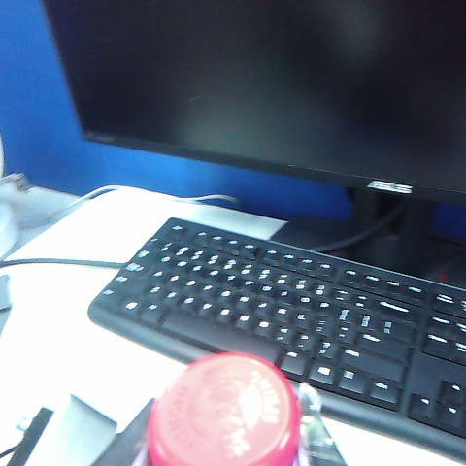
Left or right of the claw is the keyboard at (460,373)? right
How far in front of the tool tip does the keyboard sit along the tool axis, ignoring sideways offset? approximately 173 mm
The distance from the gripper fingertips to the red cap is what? approximately 6 mm
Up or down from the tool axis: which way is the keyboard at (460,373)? down
